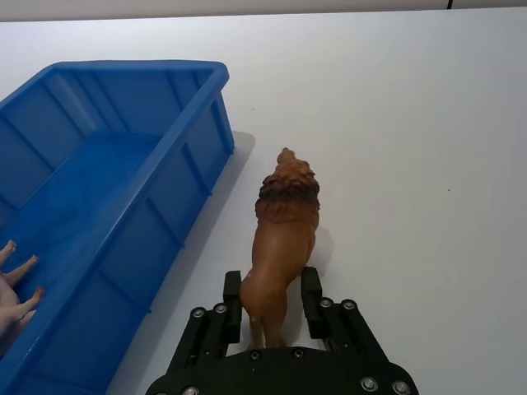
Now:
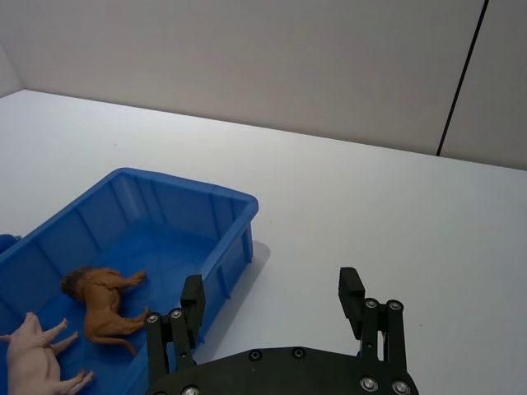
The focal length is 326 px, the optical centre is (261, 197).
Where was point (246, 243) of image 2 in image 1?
[222, 127]
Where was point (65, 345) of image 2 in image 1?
[22, 272]
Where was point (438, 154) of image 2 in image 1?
[449, 6]
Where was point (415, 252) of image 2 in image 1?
[432, 112]
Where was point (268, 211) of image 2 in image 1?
[249, 98]
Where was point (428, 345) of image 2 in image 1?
[460, 208]
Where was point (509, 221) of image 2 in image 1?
out of view
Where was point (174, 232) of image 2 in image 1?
[139, 137]
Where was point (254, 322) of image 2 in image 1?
[243, 217]
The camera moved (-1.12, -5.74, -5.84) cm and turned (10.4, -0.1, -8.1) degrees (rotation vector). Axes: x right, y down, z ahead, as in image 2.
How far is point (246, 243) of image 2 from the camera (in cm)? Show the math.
In image 1: (222, 127)
Lens distortion: small
Without the rotation = (222, 127) rotated by (-10.4, 0.1, 8.1) degrees = (229, 182)
Parallax in y = 182 - 243 = -61 px
Pixels from centre = 182 - 197 = -15 px
Depth = (focal length * move down - pixels from centre * move ahead) / parallax = (326 * (-5.74) - (-15) * (-5.84)) / (-61) = (-1871.24 - 87.6) / (-61) = -1958.84 / (-61) = 32.1 cm
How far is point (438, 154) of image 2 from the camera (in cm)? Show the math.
In image 1: (449, 6)
Lens distortion: small
Without the rotation = (449, 6) rotated by (-10.4, 0.1, 8.1) degrees = (455, 104)
Parallax in y = 104 - 154 = -50 px
Pixels from centre = 104 - 197 = -93 px
Depth = (focal length * move down - pixels from centre * move ahead) / parallax = (326 * (-5.74) - (-93) * (-5.84)) / (-50) = (-1871.24 - 543.12) / (-50) = -2414.36 / (-50) = 48.3 cm
